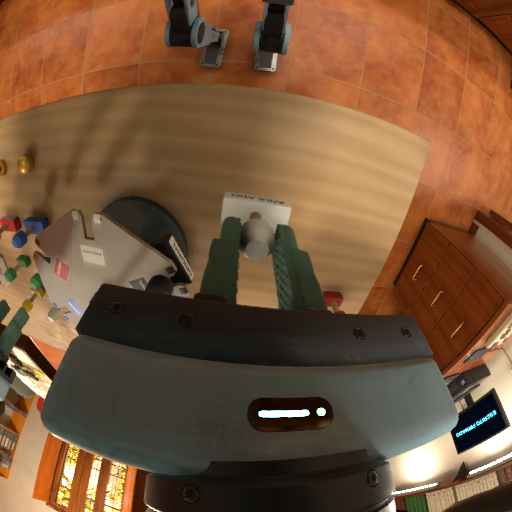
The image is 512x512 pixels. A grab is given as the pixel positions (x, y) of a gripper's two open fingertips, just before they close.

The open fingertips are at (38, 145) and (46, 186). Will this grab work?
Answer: No

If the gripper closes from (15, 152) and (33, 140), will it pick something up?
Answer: No

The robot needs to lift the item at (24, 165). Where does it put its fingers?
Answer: [[24, 143], [33, 181]]

